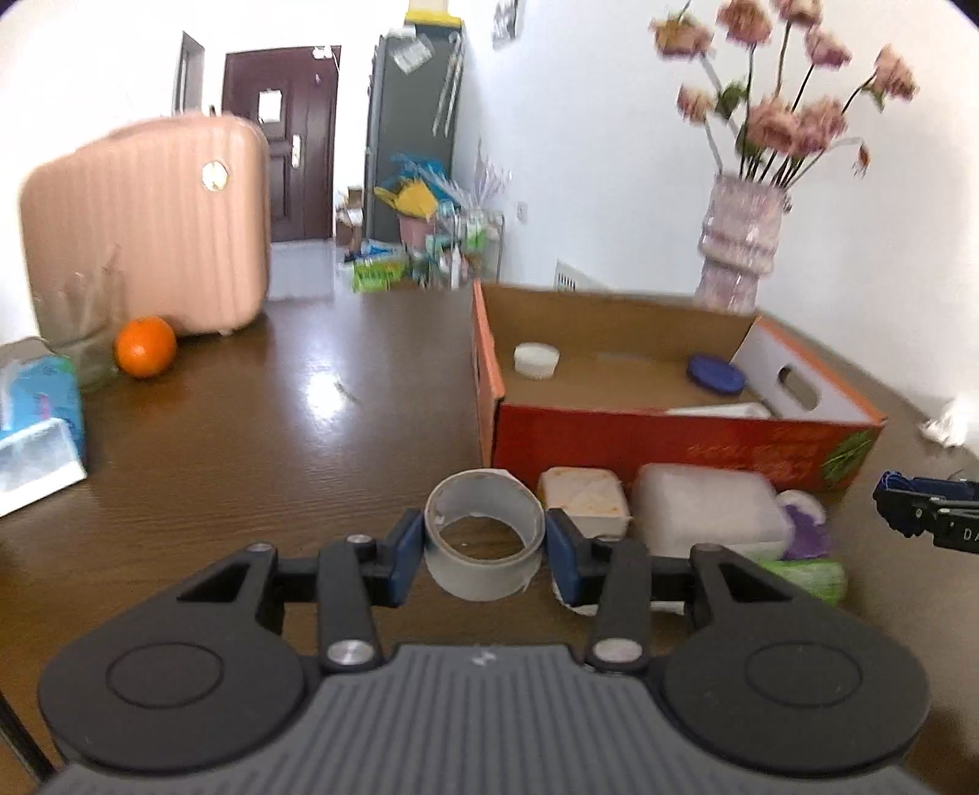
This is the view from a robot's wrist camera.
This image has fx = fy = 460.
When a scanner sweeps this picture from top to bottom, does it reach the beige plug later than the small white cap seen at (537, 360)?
yes

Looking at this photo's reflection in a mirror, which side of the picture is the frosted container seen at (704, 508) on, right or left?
left

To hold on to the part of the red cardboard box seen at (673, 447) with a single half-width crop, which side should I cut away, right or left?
left

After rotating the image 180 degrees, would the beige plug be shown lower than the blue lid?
no

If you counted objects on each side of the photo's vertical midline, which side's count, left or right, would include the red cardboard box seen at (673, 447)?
right

